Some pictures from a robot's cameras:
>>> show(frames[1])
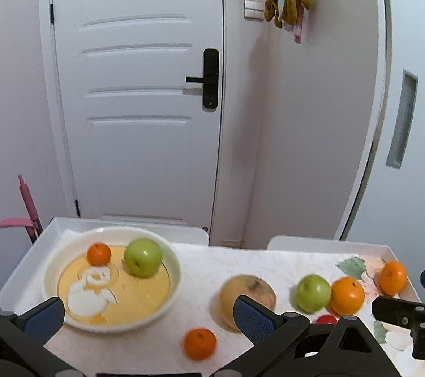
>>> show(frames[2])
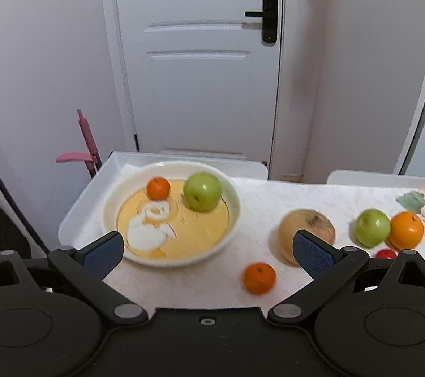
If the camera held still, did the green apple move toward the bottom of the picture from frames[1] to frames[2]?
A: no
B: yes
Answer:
A
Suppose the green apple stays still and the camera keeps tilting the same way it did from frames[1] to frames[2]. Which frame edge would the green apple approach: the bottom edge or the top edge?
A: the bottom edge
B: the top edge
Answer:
B
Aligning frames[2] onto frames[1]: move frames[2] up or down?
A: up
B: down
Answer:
B
